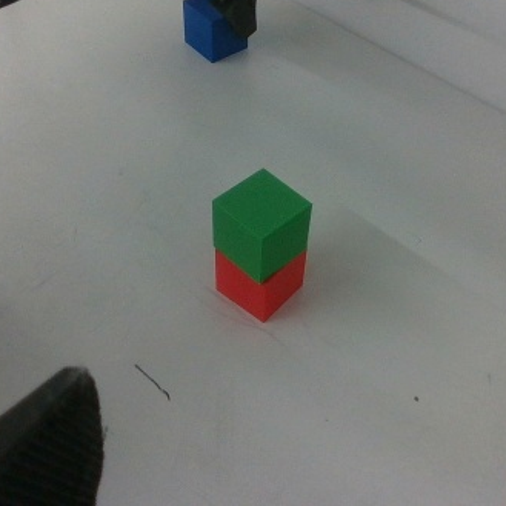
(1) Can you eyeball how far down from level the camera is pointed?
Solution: around 53 degrees
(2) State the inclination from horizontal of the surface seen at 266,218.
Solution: around 3 degrees
